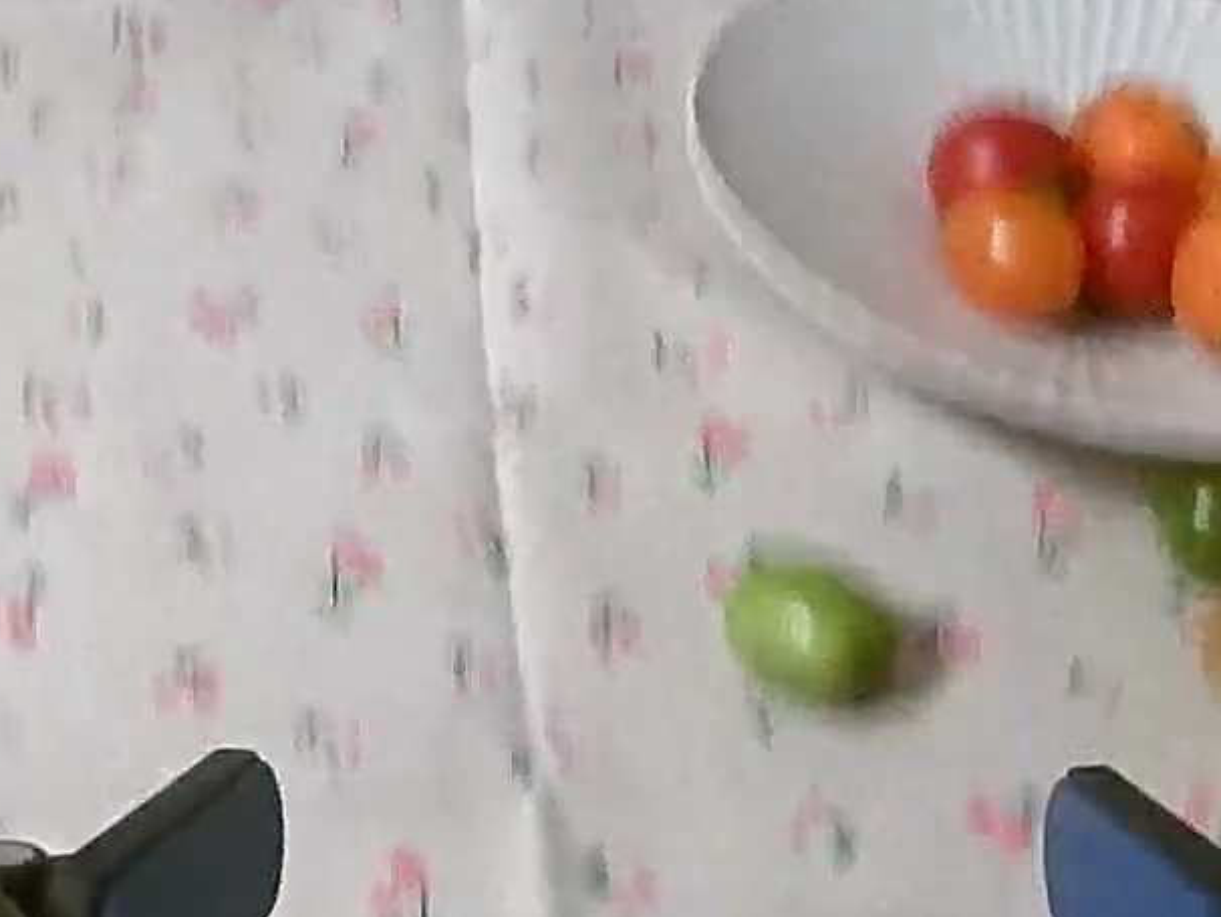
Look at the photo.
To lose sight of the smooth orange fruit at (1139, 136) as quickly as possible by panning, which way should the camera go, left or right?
left

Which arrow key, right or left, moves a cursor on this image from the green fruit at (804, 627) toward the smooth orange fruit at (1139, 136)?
right

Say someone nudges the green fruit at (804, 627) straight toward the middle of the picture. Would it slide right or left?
left

